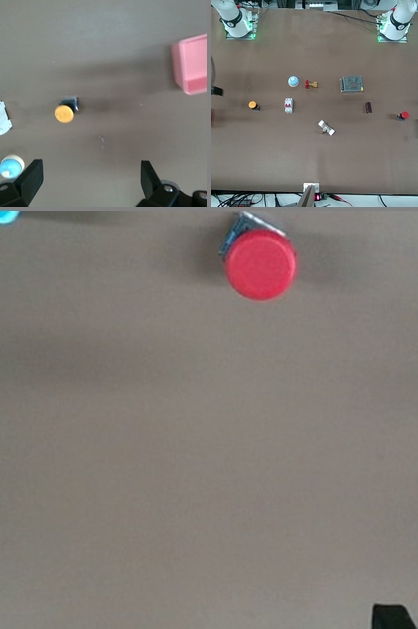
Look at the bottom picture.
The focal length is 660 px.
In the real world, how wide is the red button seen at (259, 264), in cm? 4.5 cm
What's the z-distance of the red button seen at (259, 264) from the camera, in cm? 36.9 cm
